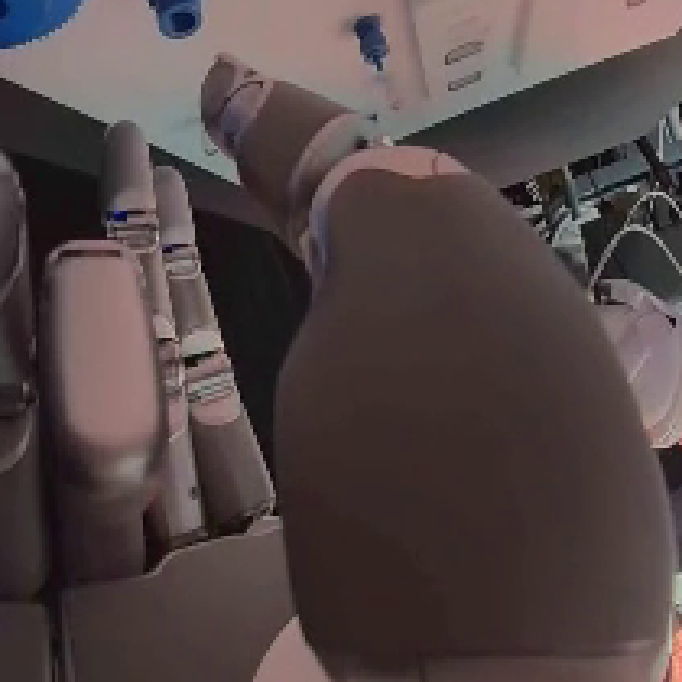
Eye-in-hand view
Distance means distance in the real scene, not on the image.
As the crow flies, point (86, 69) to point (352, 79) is 15.1 cm.
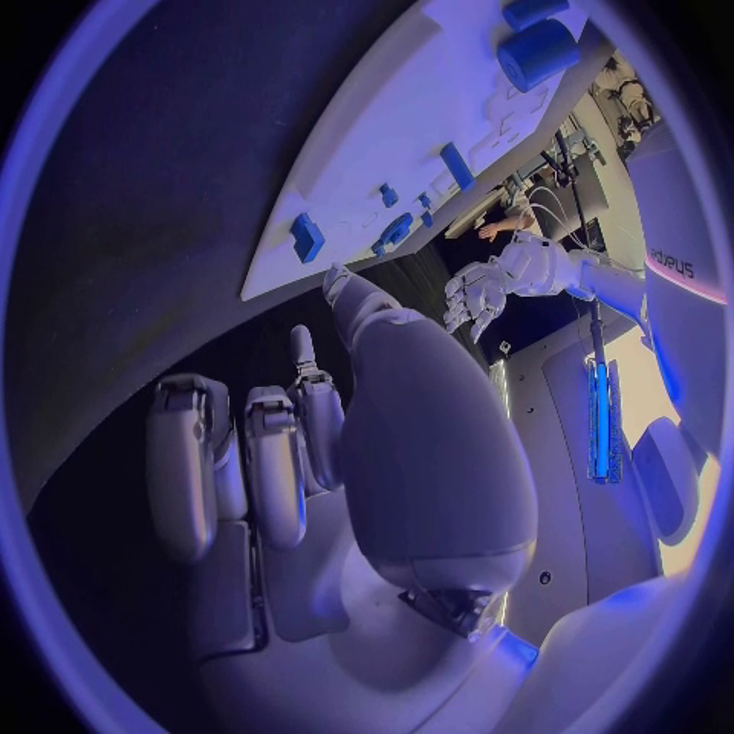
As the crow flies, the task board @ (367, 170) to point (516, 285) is 35.2 cm.
